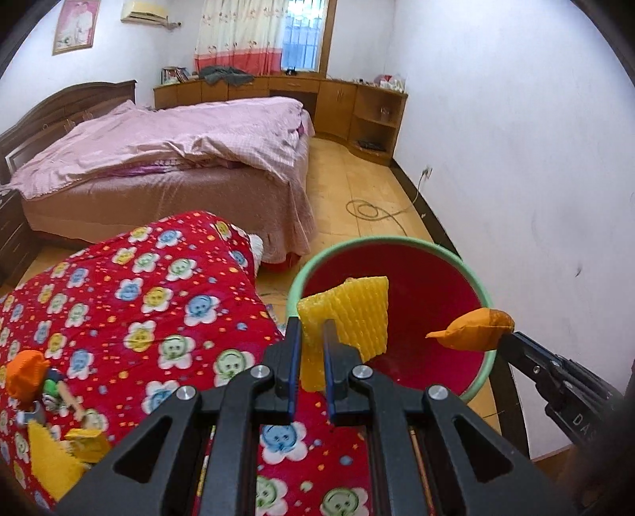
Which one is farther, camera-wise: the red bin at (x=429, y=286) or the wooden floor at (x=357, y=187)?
The wooden floor.
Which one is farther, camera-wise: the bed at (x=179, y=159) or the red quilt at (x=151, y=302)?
The bed.
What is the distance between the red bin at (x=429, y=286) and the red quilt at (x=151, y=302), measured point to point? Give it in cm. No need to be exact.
37 centimetres.
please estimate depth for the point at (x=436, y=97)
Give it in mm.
1298 millimetres.
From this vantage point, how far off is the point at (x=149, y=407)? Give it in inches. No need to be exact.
6 inches.
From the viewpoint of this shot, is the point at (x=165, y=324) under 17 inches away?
Yes.
